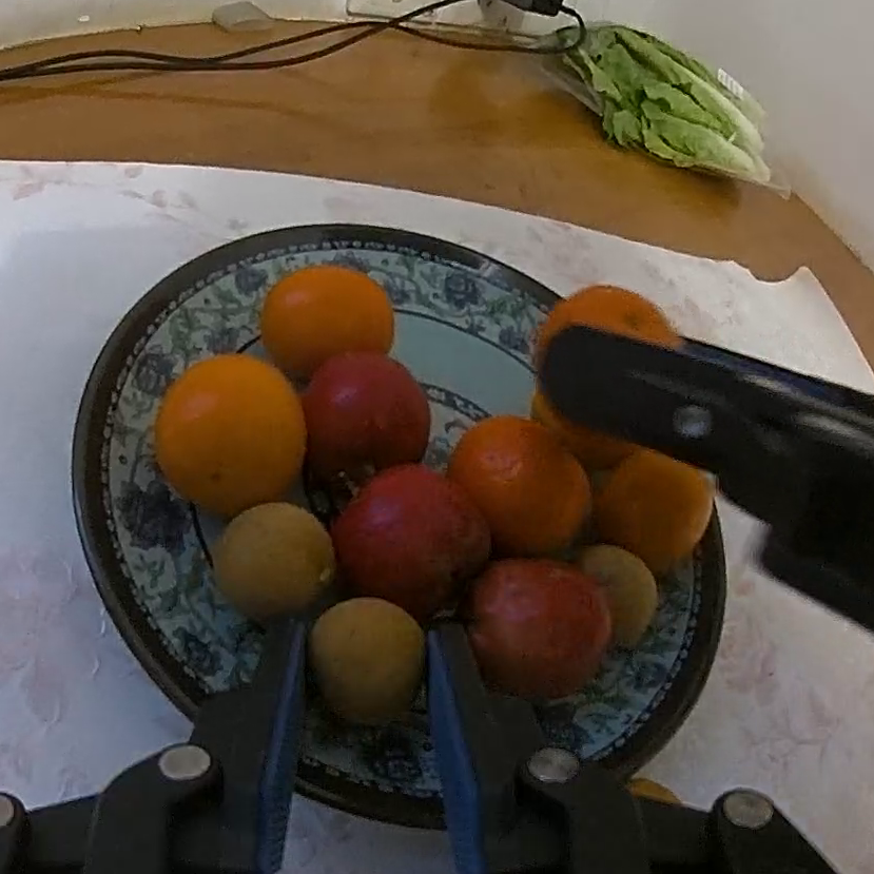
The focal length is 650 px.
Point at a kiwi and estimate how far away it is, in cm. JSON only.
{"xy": [271, 561], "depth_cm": 12.2}
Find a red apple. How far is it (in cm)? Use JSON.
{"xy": [412, 537], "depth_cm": 12.7}
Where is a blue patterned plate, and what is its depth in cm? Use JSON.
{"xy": [470, 317], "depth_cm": 20.8}
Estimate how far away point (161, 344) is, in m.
0.160
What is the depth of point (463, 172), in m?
0.306
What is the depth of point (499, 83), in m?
0.407
